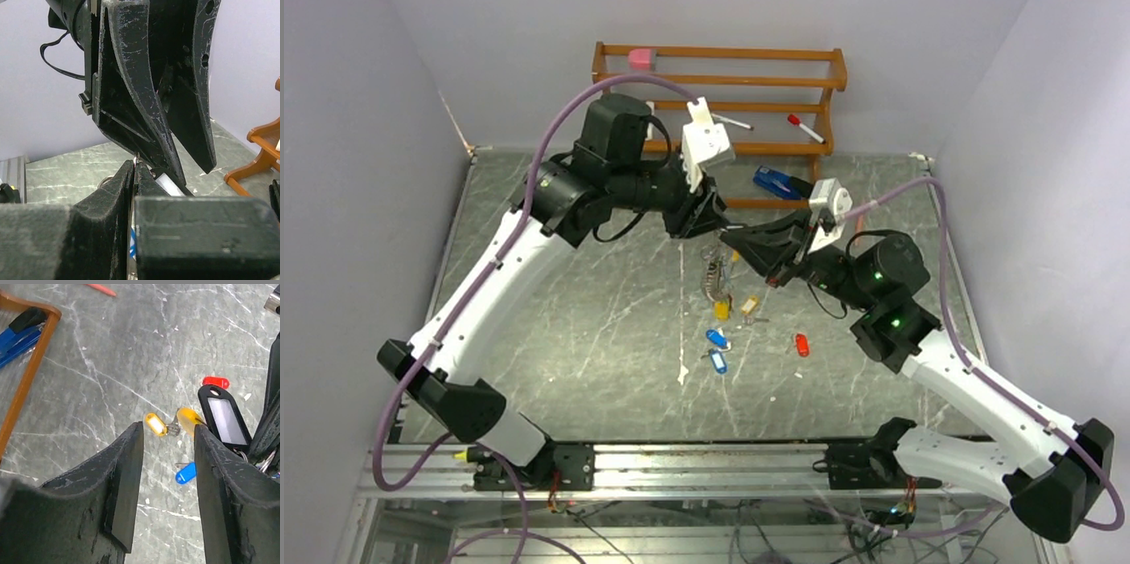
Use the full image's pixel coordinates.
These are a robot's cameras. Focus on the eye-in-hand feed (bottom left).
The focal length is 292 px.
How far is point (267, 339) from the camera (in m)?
0.573
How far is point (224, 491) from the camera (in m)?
0.080
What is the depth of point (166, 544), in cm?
46.5
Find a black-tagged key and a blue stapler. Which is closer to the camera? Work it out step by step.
Black-tagged key: pixel (224, 423), depth: about 14.0 cm
Blue stapler: pixel (8, 347), depth: about 54.8 cm
Compare the depths: 14.0 < 54.8
Answer: black-tagged key
